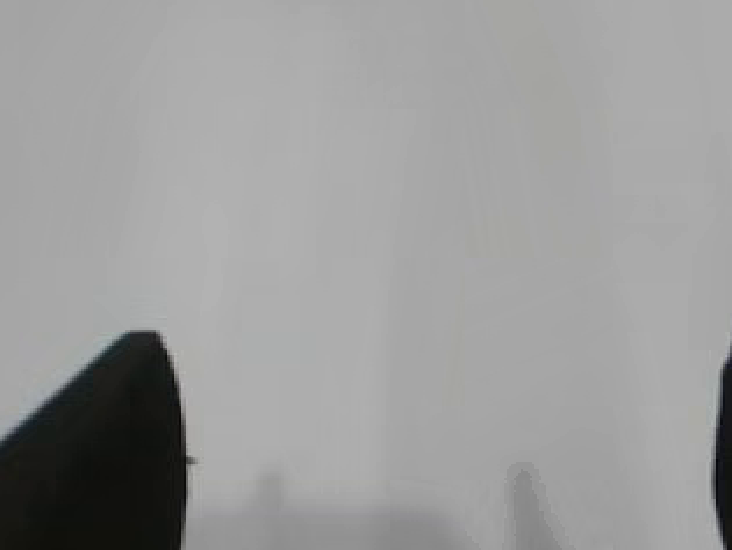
Q1. How far away does the surface at [463, 251] sit from the point where this was shot? Answer in a sentence.
A1. Its depth is about 32.5cm.

Q2. Checking: how far is the surface at [472, 495] from my camera right now? Answer in a sentence.
A2. I'd estimate 29.0cm.

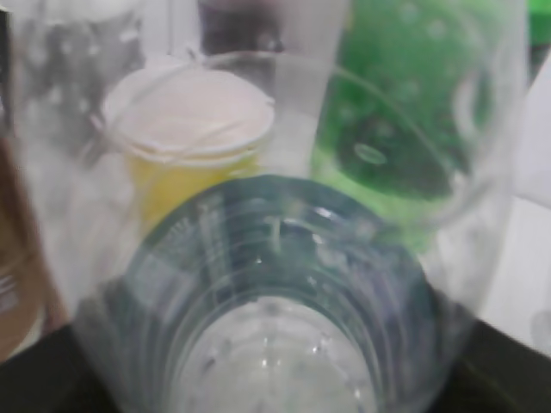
Q3. How far away does the surface at [32, 372] sit from the point where this was shot? Answer in a sentence.
A3. Its depth is about 6.5cm.

Q4. Checking: how far is the surface at [58, 360] from my camera right now? Answer in a sentence.
A4. I'd estimate 6.8cm.

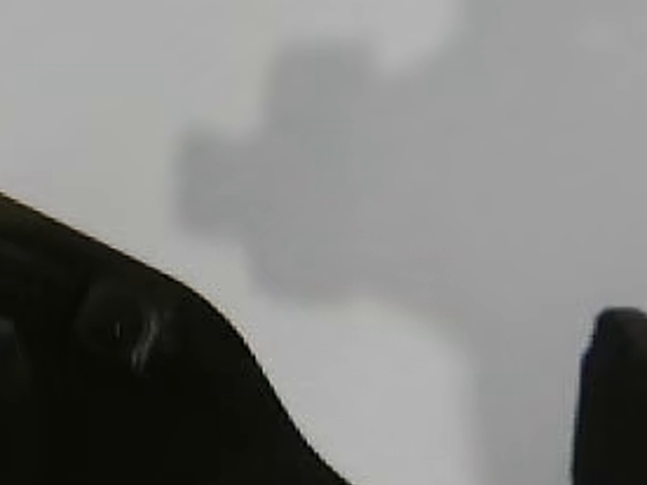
Q5. How far away does the surface at [488, 99] sit from the point where this was shot? Answer in a sentence.
A5. Its depth is about 25.5cm.

Q6. Checking: how far is the surface at [425, 176] from my camera right now? Answer in a sentence.
A6. I'd estimate 25.7cm.

